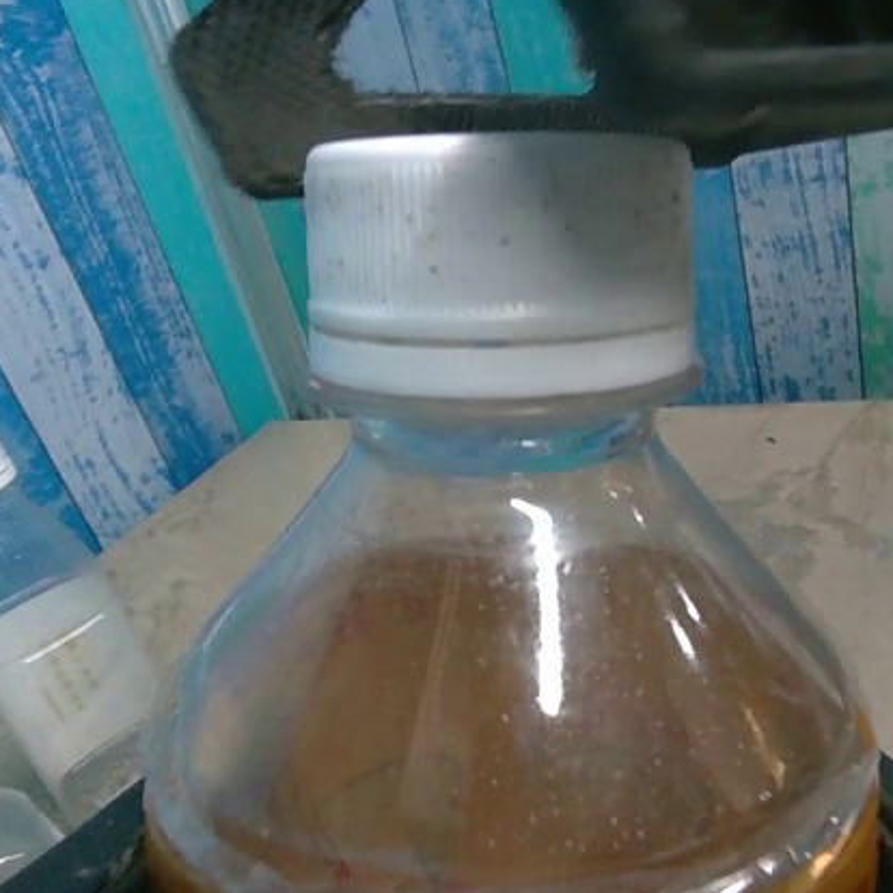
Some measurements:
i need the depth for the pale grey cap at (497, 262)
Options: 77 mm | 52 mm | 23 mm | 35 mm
52 mm
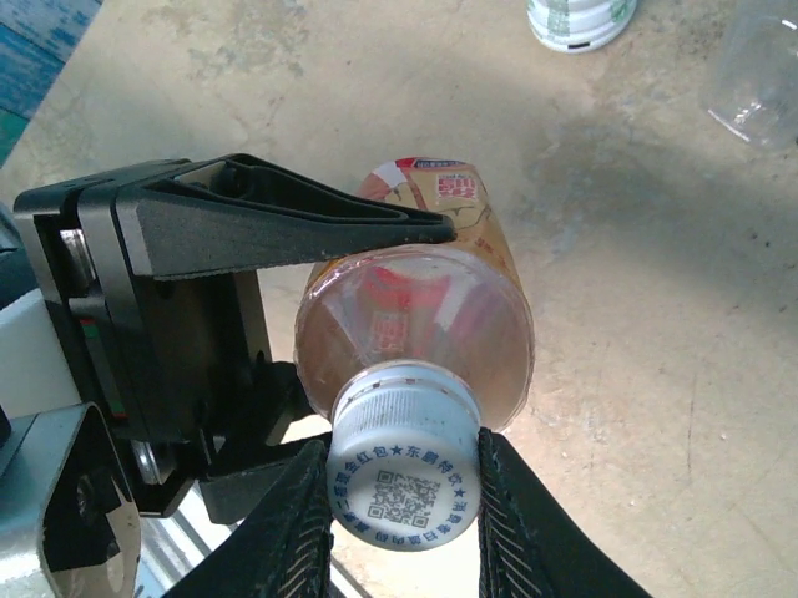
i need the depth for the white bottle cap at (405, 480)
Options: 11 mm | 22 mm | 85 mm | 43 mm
85 mm
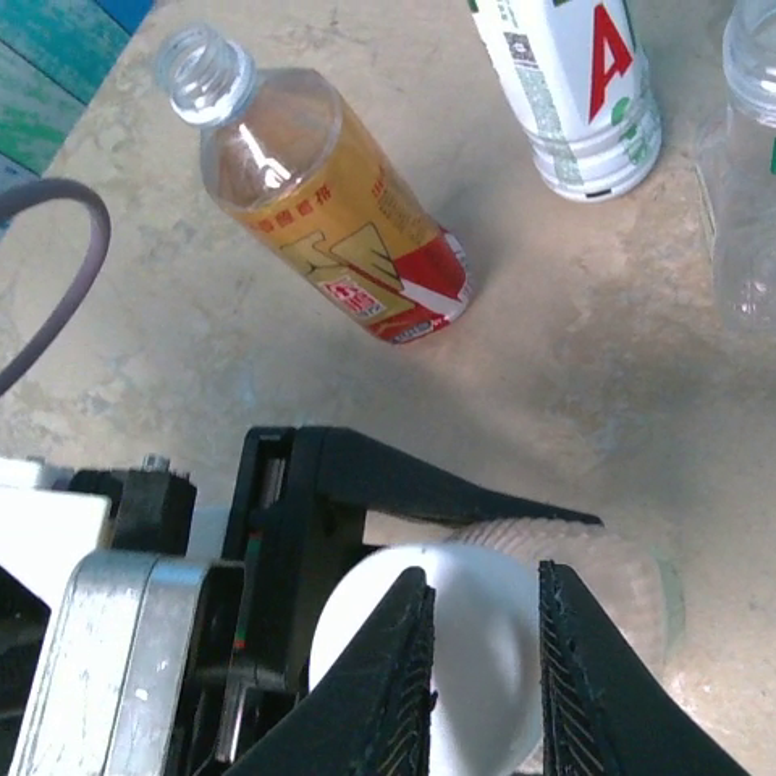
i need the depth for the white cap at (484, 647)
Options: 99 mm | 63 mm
99 mm
